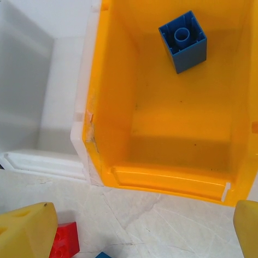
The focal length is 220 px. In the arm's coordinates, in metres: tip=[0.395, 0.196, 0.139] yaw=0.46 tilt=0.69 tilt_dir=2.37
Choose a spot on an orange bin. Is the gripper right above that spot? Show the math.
Orange bin: pixel (176, 180)
Spot straight below the gripper: (173, 193)
Gap right in the picture ~ 0.004 m
Gap up in the picture ~ 0.010 m
Picture right, in the arm's axes = (cos(yaw), sin(yaw)) = (cos(0.46), sin(0.46)) = (0.896, 0.444)
Picture up, in the arm's axes = (-sin(yaw), cos(yaw)) = (-0.444, 0.896)
Move = gap right * picture right + gap up * picture up = 0.004 * (0.896, 0.444) + 0.010 * (-0.444, 0.896) = (-0.001, 0.011) m
Target = tip + move = (0.395, 0.196) + (-0.001, 0.011) = (0.394, 0.207) m
Length of the move = sqrt((-0.001)**2 + 0.011**2) = 0.011 m
Lined up (within 0.02 m)? 0.011 < 0.02, so yes
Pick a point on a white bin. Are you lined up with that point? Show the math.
White bin: pixel (23, 158)
Spot straight below the gripper: (173, 193)
Gap right in the picture ~ -0.148 m
Gap up in the picture ~ 0.031 m
Picture right, in the arm's axes = (cos(yaw), sin(yaw)) = (cos(0.46), sin(0.46)) = (0.896, 0.444)
Picture up, in the arm's axes = (-sin(yaw), cos(yaw)) = (-0.444, 0.896)
Move = gap right * picture right + gap up * picture up = -0.148 * (0.896, 0.444) + 0.031 * (-0.444, 0.896) = (-0.146, -0.038) m
Target = tip + move = (0.395, 0.196) + (-0.146, -0.038) = (0.249, 0.158) m
Length of the move = sqrt((-0.146)**2 + (-0.038)**2) = 0.151 m
Lined up (within 0.02 m)? 0.151 >= 0.02, so no
